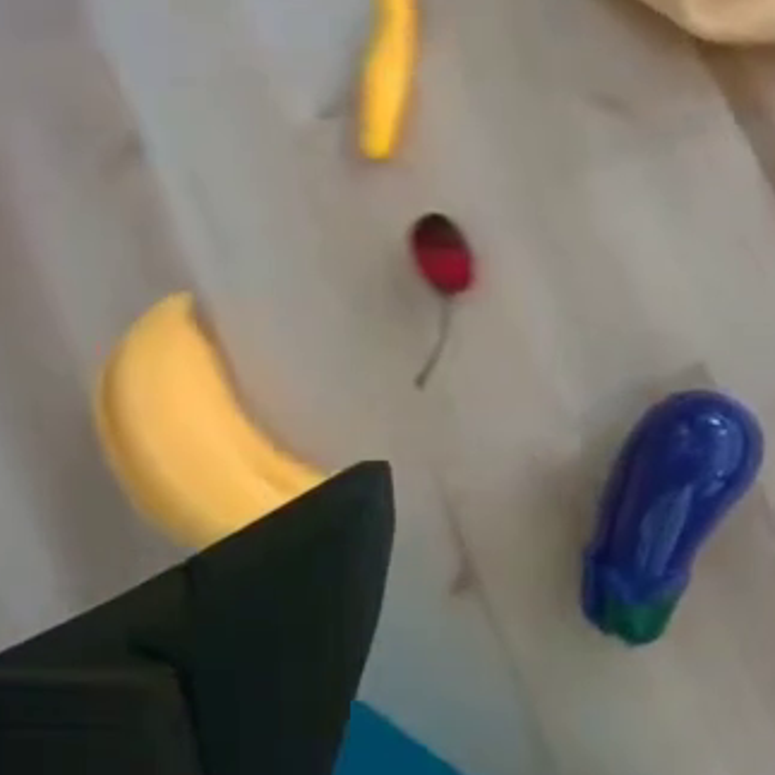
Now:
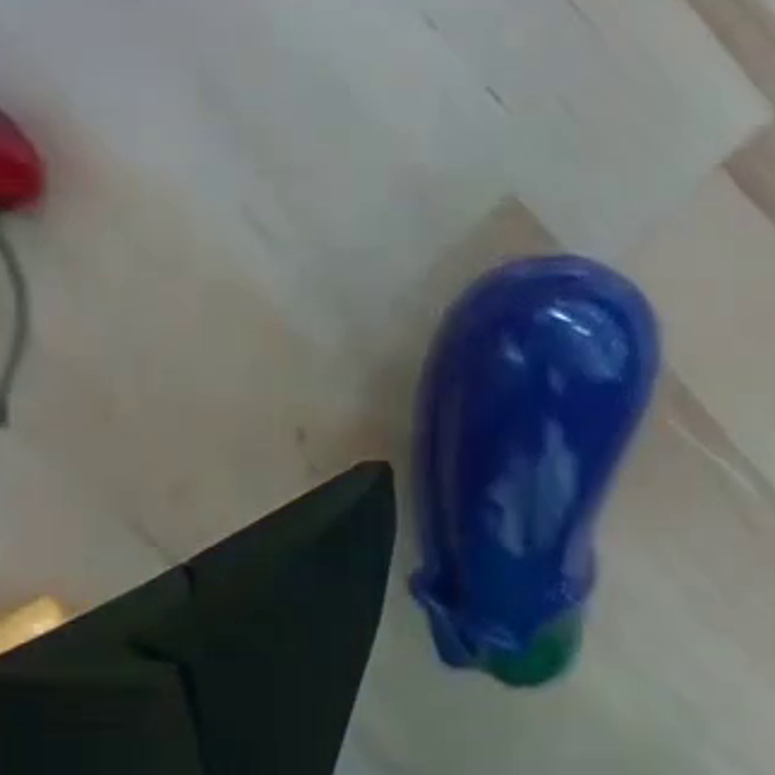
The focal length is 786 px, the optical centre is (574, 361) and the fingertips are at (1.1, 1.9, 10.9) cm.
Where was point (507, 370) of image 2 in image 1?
[678, 442]
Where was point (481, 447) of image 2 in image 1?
[653, 480]
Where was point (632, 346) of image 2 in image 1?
[747, 452]
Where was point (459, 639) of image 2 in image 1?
[595, 587]
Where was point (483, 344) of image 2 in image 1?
[670, 425]
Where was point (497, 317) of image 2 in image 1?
[681, 413]
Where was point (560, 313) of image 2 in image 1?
[715, 420]
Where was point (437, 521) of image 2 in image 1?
[613, 516]
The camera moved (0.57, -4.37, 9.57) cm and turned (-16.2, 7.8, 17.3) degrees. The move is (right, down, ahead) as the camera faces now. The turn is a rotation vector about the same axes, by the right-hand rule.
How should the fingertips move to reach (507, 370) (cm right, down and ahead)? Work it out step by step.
Same point in image 1: (678, 442)
Lens distortion: small
Without the rotation = (678, 442) rotated by (16.2, -7.8, -17.3) degrees = (558, 202)
Shift in y = 202 - 370 = -168 px
Pixels from centre = 202 - 361 = -159 px
Depth = (focal length × move down - pixels from centre × move ahead) / shift = (786 × (-4.37) - (-159) × 9.57) / (-168) = (-3434.82 - (-1521.63)) / (-168) = -1913.19 / (-168) = 11.4 cm
Right of the camera = (x - centre x) × depth / focal length = (507 - 574) × 11.4 / 786 = -1.0 cm
Down from the camera = (y - centre y) × depth / focal length = (370 - 361) × 11.4 / 786 = 0.1 cm
From the fingertips = (right, down, depth) - fingertips = (-1.0, 0.1, 11.4) - (1.1, 1.9, 10.9) = (-2.1, -1.8, 0.5) cm
Between the fingers? maybe
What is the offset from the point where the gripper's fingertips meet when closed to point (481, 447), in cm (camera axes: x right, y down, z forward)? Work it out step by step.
Same point in image 1: (653, 480)
Lens distortion: small
Without the rotation = (653, 480) rotated by (16.2, -7.8, -17.3) degrees = (545, 247)
Shift in y = 247 - 447 = -200 px
Pixels from centre = 247 - 361 = -114 px
Depth = (focal length × move down - pixels from centre × move ahead) / shift = (786 × (-4.37) - (-114) × 9.57) / (-200) = (-3434.82 - (-1090.98)) / (-200) = -2343.84 / (-200) = 11.7 cm
Right of the camera = (x - centre x) × depth / focal length = (481 - 574) × 11.7 / 786 = -1.4 cm
Down from the camera = (y - centre y) × depth / focal length = (447 - 361) × 11.7 / 786 = 1.3 cm
From the fingertips = (right, down, depth) - fingertips = (-1.4, 1.3, 11.7) - (1.1, 1.9, 10.9) = (-2.5, -0.6, 0.8) cm
Between the fingers? maybe
